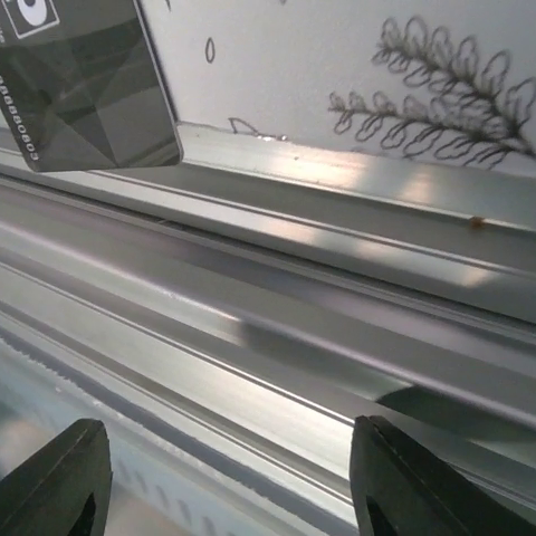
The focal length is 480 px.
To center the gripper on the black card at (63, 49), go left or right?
left

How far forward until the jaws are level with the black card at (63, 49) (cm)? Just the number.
2.7

